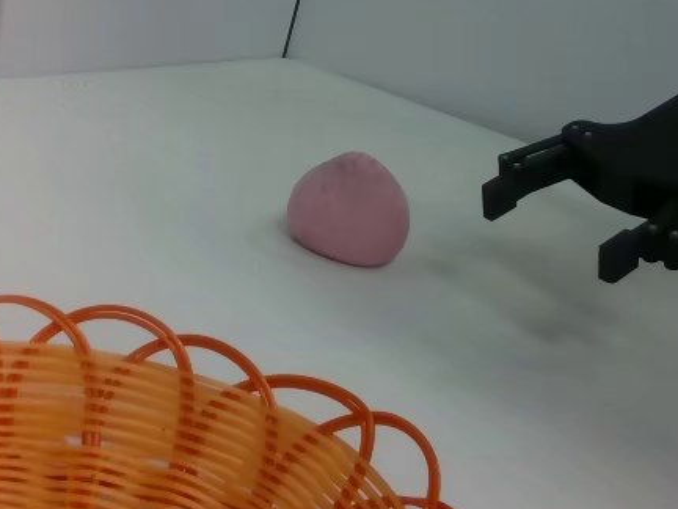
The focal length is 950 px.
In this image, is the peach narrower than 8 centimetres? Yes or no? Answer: Yes
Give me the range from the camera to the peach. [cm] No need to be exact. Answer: 48
